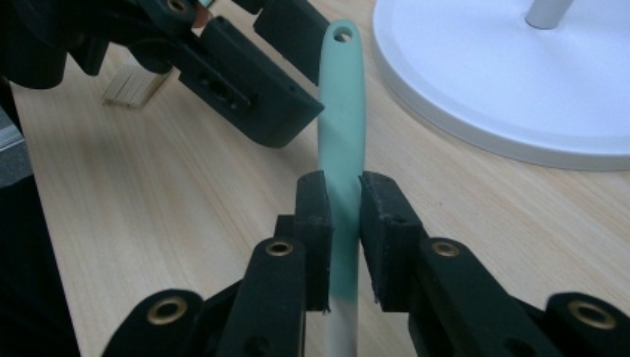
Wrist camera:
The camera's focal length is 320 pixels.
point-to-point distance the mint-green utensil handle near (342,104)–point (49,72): 143 millimeters
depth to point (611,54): 180 millimeters
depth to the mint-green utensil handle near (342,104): 98 millimeters
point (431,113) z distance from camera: 175 millimeters
